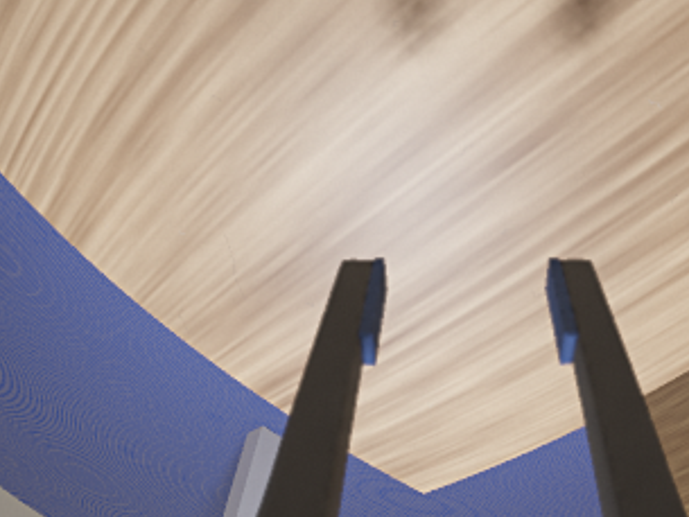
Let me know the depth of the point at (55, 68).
142 mm.
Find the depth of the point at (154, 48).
133 mm.
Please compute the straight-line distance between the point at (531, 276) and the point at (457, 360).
43 mm.
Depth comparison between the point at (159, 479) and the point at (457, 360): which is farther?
The point at (159, 479).
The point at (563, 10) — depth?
108 mm.
